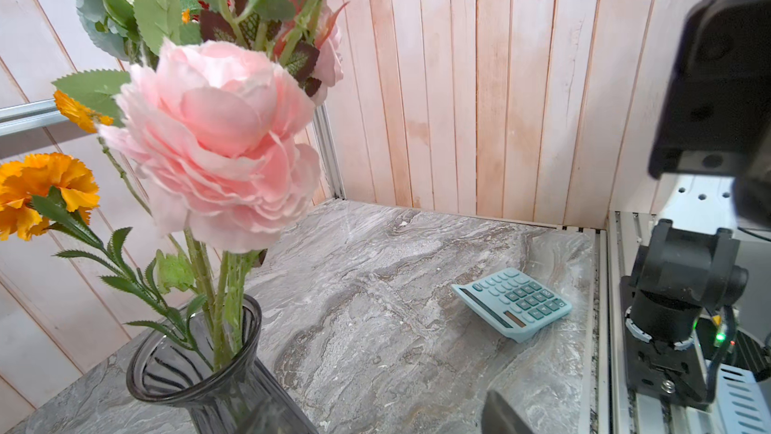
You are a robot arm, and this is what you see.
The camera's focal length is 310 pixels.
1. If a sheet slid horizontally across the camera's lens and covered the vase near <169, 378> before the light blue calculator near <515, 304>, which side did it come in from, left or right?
left
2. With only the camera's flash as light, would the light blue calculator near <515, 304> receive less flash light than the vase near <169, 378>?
yes
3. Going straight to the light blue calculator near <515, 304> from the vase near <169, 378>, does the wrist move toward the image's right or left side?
right
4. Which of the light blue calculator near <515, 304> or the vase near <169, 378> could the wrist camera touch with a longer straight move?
the light blue calculator
